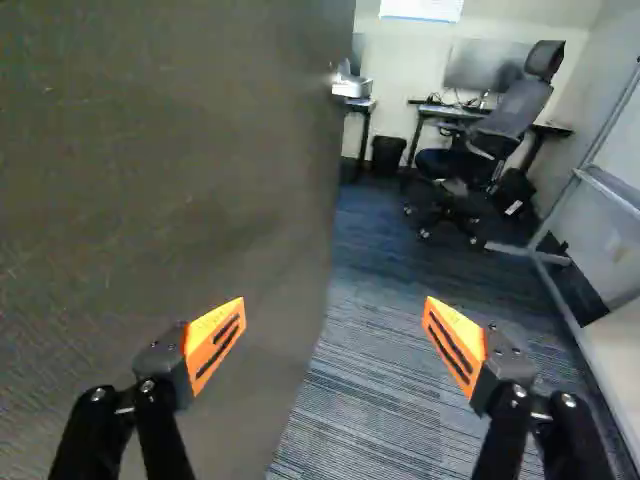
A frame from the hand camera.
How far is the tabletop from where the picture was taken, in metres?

2.06 m

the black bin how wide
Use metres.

0.31 m

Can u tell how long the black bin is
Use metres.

0.45 m

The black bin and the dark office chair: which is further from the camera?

The black bin

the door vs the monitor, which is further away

The monitor

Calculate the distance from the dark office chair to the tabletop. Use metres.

0.59 m

